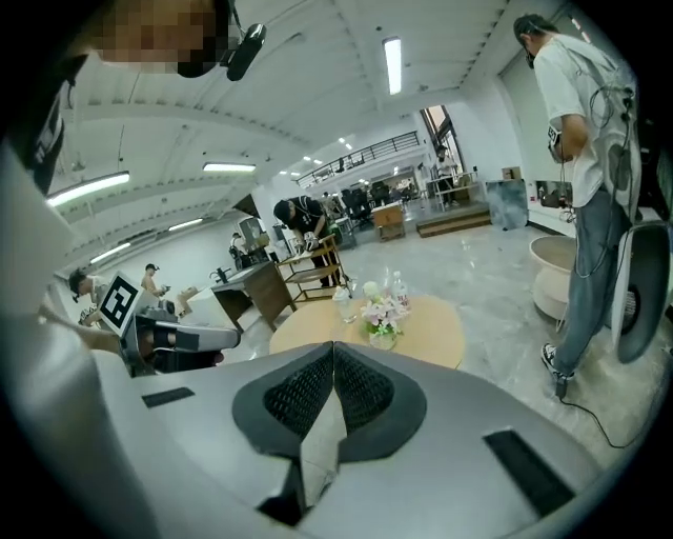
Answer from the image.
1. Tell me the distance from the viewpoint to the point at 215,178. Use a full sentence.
Measured from the camera, the point at 215,178 is 2.88 m away.
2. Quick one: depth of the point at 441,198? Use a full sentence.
The camera depth at the point at 441,198 is 3.09 m.
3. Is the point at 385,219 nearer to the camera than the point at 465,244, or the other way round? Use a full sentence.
Comparing how far the point at 465,244 and the point at 385,219 are from the camera, the nearer is the point at 465,244.
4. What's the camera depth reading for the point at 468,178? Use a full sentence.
Measured from the camera, the point at 468,178 is 2.91 m away.
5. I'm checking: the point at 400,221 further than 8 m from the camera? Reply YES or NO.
NO.
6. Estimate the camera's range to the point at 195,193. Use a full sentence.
The camera depth at the point at 195,193 is 2.93 m.
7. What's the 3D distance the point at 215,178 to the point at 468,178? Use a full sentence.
As the crow flies, the point at 215,178 to the point at 468,178 is 6.04 m.
